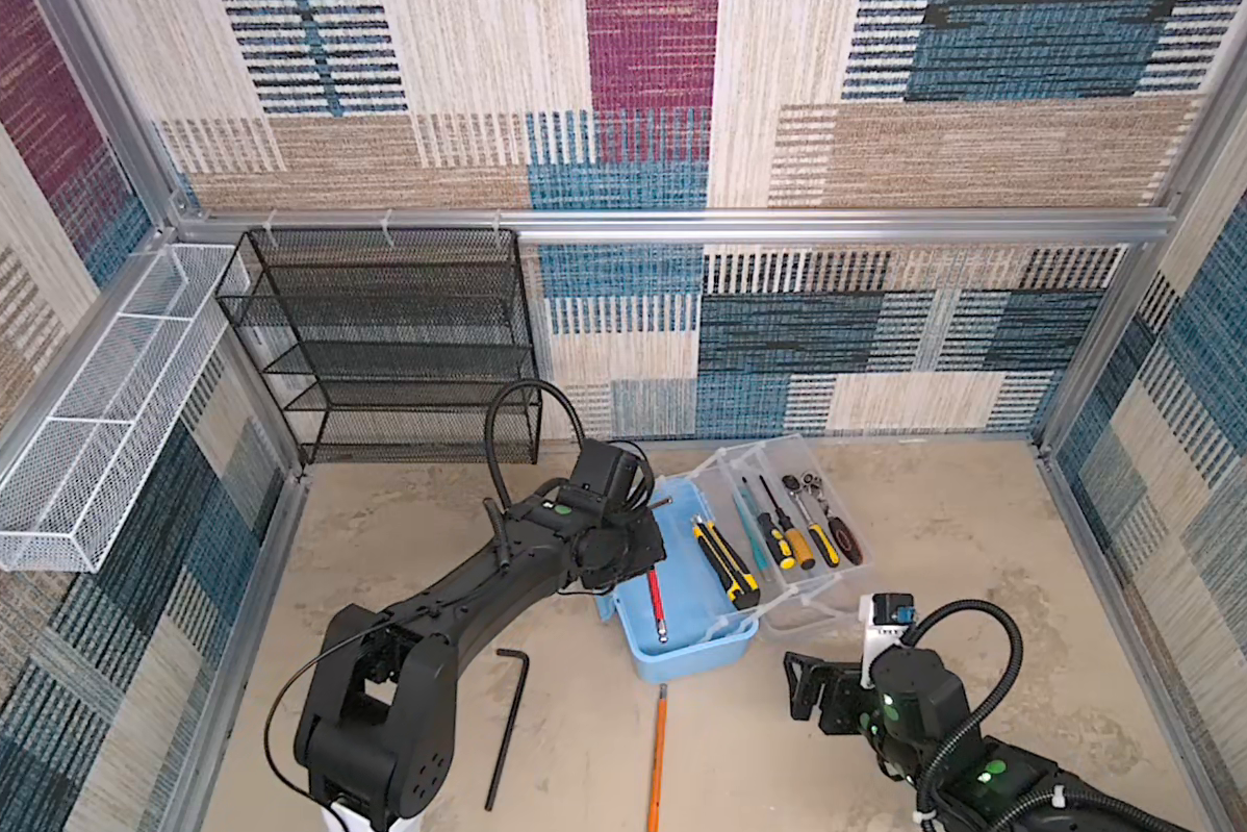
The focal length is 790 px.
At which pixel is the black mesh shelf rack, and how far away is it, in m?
(376, 344), 1.126 m
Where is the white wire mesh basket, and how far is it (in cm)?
(70, 487), 72.7 cm
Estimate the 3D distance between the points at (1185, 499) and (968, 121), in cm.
52.7
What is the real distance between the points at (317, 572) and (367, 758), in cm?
64.3
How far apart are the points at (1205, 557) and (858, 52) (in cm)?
70.4
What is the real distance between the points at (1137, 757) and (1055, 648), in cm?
15.1
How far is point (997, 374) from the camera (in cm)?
118.7
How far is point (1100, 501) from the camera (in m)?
1.154
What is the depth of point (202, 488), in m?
1.029
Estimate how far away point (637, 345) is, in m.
1.137
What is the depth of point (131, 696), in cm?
87.4
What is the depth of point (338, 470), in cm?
122.6
